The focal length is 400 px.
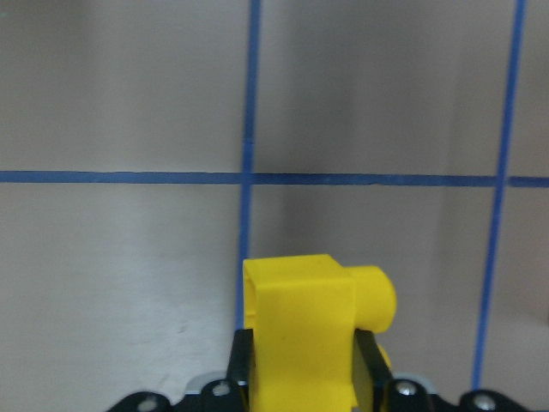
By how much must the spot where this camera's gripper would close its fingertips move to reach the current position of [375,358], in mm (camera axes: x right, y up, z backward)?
(22, 6, 23)

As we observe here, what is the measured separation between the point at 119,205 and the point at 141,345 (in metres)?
0.131

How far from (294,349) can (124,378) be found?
297mm

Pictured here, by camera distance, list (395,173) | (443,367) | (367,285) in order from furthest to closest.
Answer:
(443,367)
(395,173)
(367,285)

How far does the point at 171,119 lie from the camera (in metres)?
0.349

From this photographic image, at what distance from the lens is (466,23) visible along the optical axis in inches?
14.03

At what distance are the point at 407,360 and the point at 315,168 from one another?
21.1 cm

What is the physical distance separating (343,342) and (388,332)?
0.252 m

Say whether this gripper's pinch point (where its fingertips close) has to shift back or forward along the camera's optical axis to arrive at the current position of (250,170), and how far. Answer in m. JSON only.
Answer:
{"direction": "forward", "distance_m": 0.199}

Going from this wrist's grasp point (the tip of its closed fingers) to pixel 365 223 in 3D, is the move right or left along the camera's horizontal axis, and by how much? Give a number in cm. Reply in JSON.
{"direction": "right", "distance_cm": 7.1}

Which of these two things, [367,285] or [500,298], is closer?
[367,285]

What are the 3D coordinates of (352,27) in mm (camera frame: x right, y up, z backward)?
(66, 158, -350)

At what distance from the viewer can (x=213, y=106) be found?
35.0cm

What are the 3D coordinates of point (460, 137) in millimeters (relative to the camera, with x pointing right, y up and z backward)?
(170, 65, -369)

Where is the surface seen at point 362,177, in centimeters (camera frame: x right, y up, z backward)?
(7.9, 2.8, -36.7)

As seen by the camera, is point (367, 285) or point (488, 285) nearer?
point (367, 285)

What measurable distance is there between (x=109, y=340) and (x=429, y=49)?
39.3 centimetres

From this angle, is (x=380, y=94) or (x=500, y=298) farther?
(x=500, y=298)

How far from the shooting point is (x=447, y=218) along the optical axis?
377 mm

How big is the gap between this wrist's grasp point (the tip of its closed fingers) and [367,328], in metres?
0.027

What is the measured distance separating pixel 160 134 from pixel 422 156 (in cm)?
23.8

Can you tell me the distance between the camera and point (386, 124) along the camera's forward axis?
0.362 m

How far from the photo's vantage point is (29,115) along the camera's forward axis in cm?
34.0

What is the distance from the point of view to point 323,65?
0.352 metres

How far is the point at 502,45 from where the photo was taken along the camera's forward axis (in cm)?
36.1

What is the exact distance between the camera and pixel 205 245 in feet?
1.194

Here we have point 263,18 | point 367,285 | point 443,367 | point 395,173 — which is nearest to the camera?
point 367,285
